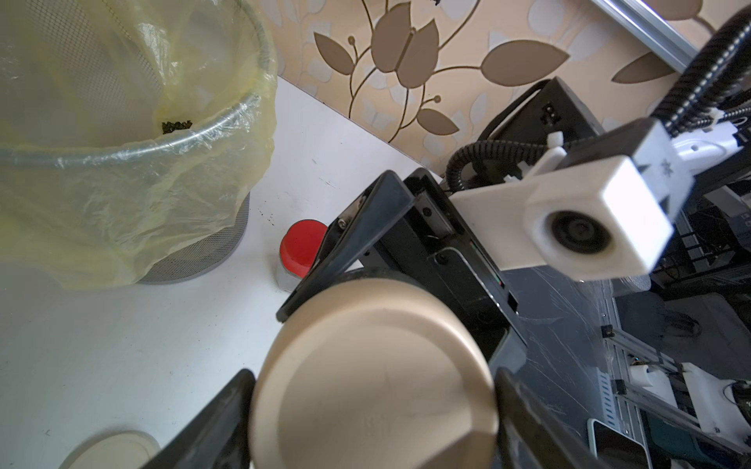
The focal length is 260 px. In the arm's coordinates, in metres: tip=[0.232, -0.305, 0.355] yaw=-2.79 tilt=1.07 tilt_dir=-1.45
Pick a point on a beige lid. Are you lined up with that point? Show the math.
Beige lid: at (374, 378)
Going straight down, the gripper lands at: (375, 382)
Error right in the picture ≈ -0.006 m
Error up in the picture ≈ 0.000 m
Picture right, in the arm's axes = (cos(yaw), sin(yaw)) = (cos(-2.79), sin(-2.79)) = (-0.939, -0.344)
Picture up, in the arm's axes = (-sin(yaw), cos(yaw)) = (0.344, -0.939)
Move = error right × picture right + error up × picture up = -0.006 × (-0.939, -0.344) + 0.000 × (0.344, -0.939) = (0.006, 0.002) m
New position = tip + move = (0.232, -0.305) + (0.006, 0.002) = (0.238, -0.303) m
Distance to move = √(0.006² + 0.002²) = 0.006 m
Lined up (within 0.02 m)? 0.006 < 0.02, so yes
